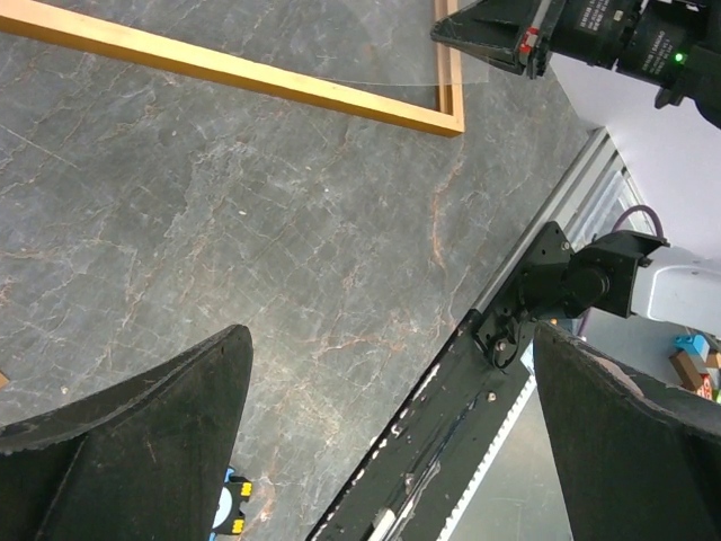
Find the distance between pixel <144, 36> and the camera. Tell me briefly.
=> Measured from the camera, pixel <144, 36> is 34.8 cm away.
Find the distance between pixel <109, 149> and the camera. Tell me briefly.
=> Measured from the camera, pixel <109, 149> is 34.5 cm away.
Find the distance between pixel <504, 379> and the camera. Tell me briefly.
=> Measured from the camera, pixel <504, 379> is 52.5 cm away.
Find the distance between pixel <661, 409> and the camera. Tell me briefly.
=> Measured from the camera, pixel <661, 409> is 7.7 cm away.
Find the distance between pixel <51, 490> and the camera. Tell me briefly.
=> Measured from the camera, pixel <51, 490> is 6.5 cm away.
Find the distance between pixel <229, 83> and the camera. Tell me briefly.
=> Measured from the camera, pixel <229, 83> is 39.1 cm away.
